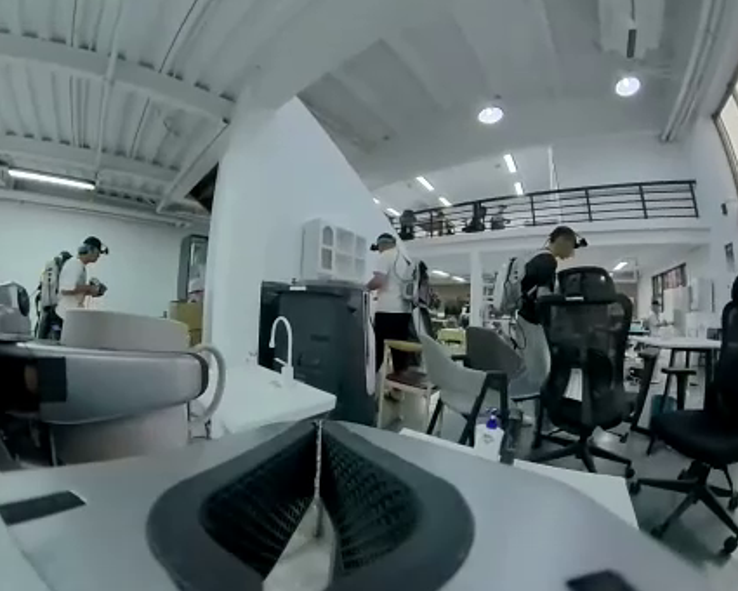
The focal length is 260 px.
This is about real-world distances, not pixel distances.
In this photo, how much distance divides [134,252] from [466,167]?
24.783 feet

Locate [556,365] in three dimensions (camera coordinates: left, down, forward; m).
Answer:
(-1.063, 0.386, 1.342)

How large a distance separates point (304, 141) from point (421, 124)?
4.501 metres

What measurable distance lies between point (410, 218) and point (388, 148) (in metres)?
2.058

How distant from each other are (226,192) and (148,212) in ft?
10.346

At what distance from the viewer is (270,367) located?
1.749 meters

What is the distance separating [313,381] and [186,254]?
2.623 metres

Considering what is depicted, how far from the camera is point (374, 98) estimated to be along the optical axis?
5277mm

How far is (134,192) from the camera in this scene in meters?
2.947

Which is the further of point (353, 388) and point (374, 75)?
point (374, 75)

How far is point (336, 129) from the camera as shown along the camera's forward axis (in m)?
6.298

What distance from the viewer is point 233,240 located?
1.455 metres

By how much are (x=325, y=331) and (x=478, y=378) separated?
870mm

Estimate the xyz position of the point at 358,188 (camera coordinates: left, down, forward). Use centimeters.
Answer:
(13.4, -172.0, 406.2)

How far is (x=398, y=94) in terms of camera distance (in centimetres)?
514.8

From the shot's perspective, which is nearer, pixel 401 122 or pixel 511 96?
pixel 511 96

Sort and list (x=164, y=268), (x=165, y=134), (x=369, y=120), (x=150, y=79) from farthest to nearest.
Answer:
1. (x=369, y=120)
2. (x=164, y=268)
3. (x=165, y=134)
4. (x=150, y=79)

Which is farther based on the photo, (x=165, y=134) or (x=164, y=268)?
(x=164, y=268)

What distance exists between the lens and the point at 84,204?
93.28 inches

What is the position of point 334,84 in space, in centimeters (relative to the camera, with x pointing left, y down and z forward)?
(58.7, -463.3, 480.8)

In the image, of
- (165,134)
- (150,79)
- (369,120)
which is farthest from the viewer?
(369,120)

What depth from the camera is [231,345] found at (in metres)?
1.424

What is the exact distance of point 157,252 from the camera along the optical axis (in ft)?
11.045
